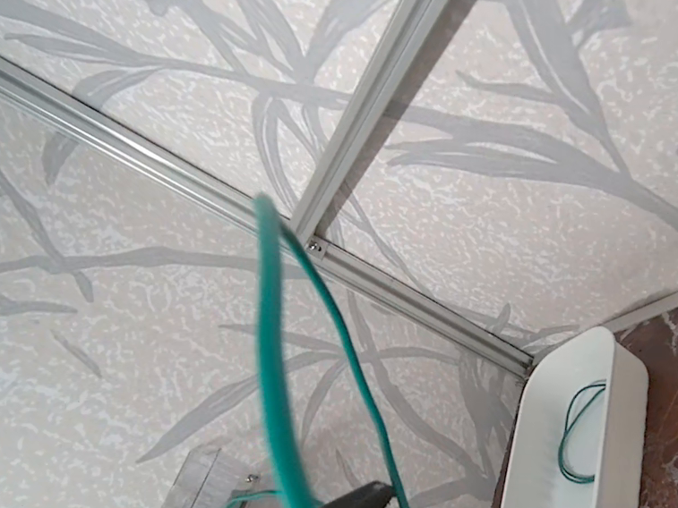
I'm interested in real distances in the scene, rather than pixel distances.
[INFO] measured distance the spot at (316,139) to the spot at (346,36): 6 inches.
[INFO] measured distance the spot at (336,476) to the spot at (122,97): 20 inches.
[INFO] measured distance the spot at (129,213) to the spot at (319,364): 12 inches.
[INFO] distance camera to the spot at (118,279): 33 inches.
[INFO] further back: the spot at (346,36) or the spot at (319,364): The spot at (319,364).
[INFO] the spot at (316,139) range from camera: 29 inches.
